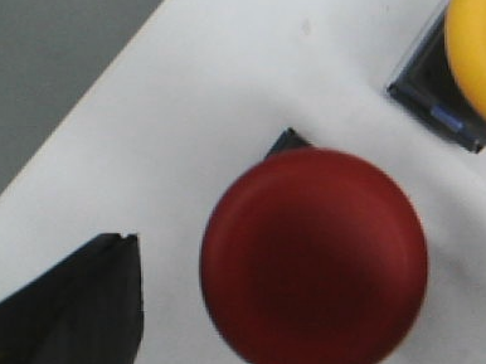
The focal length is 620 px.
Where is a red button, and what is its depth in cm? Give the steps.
Position in the image: (314, 253)
Edge pixels: (206, 230), (421, 301)
Size in the image = √((421 - 206)² + (301 - 230)²) = 226 px
True size ≈ 3.8 cm
Depth = focal length × true size / size in the image = 620 × 3.8 / 226 = 10.4 cm
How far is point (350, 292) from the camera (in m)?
0.102
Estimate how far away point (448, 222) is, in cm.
17.8
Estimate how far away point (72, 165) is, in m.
0.177
